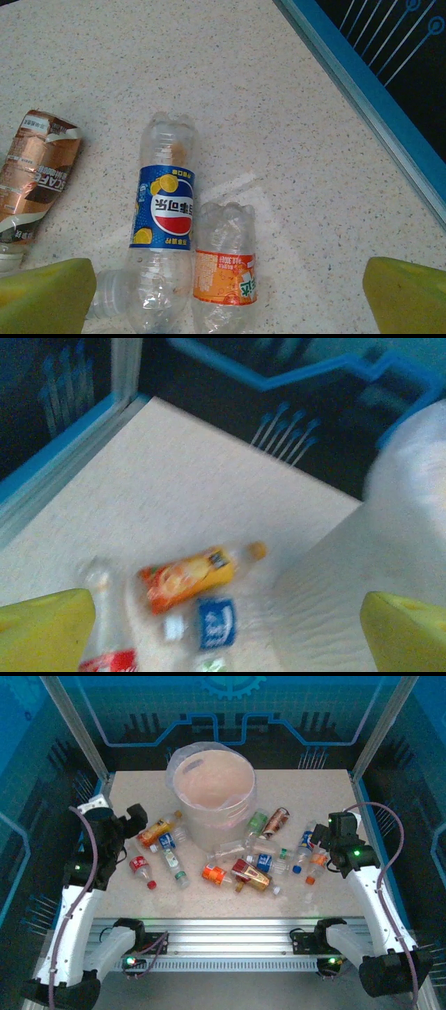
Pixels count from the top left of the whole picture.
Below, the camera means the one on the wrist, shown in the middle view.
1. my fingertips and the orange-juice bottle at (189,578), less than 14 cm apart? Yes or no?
no
